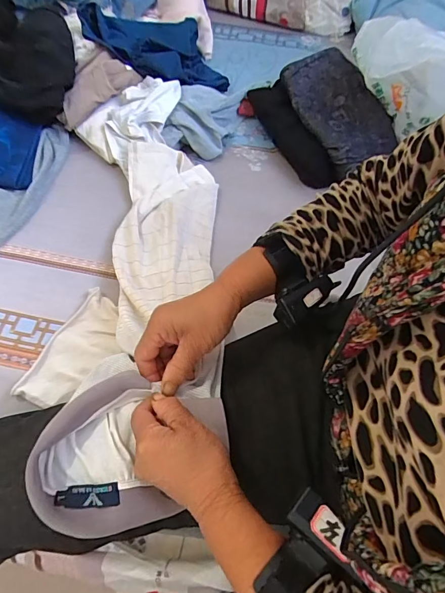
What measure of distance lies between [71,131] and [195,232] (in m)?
0.344

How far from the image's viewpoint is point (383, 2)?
0.898m

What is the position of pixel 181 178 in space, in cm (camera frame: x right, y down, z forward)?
(-7.3, -21.4, 71.8)

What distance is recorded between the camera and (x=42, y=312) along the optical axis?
1.996ft

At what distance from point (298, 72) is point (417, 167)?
512 millimetres

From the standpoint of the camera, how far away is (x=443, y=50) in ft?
1.832

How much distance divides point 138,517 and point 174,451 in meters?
0.076

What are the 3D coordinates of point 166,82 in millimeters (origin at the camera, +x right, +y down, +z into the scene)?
(-105, -403, 746)

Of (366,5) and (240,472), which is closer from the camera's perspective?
(240,472)

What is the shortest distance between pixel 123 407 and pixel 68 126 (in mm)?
601

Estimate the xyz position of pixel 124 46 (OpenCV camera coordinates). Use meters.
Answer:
(-0.195, -0.498, 0.791)

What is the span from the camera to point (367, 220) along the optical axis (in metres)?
0.424

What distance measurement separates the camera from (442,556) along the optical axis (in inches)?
8.61

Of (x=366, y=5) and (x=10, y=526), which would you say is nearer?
(x=10, y=526)

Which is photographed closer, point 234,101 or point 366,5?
point 234,101

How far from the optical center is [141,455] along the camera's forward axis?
339mm

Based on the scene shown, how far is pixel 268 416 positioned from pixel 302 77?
64.2cm

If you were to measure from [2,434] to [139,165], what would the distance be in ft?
1.615

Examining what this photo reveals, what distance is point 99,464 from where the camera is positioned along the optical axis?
0.368m

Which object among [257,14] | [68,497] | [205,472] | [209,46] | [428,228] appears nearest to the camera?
[428,228]

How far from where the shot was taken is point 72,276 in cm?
63.0

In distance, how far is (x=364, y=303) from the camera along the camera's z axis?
0.333 meters

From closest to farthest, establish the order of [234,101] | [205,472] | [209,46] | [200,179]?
[205,472]
[200,179]
[234,101]
[209,46]
